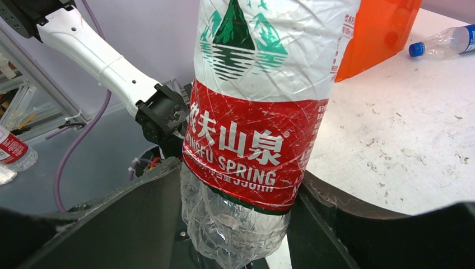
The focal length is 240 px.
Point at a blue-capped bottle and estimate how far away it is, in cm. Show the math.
Pixel: (452, 42)
Edge pixels: (440, 32), (447, 57)
Size in the image = √((447 − 440)² + (57 − 32)²) = 26 px
True size ≈ 5.9 cm
Depth = focal length × true size ÷ size in the image = 240 × 5.9 ÷ 26 = 54.5 cm
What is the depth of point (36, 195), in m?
0.54
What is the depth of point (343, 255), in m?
0.06
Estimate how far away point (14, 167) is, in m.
0.58
